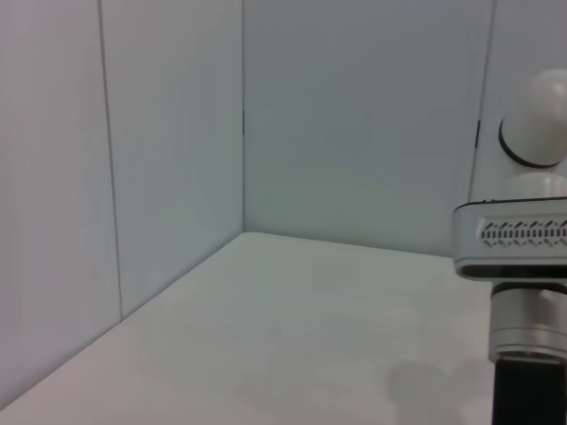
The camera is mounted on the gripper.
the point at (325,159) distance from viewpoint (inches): 37.8
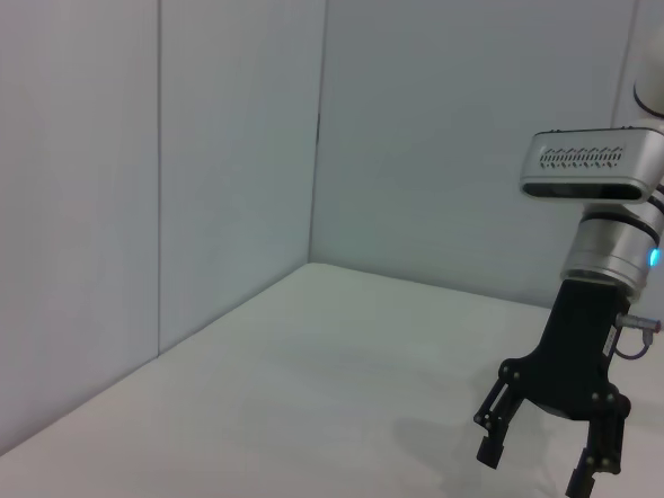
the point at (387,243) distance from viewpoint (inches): 39.6
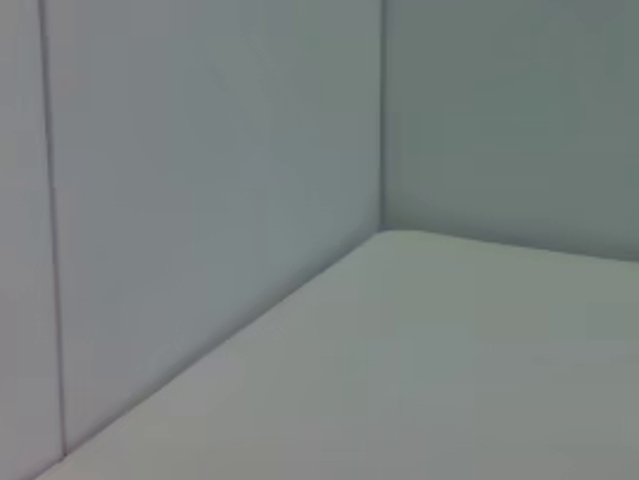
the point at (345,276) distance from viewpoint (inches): 37.6
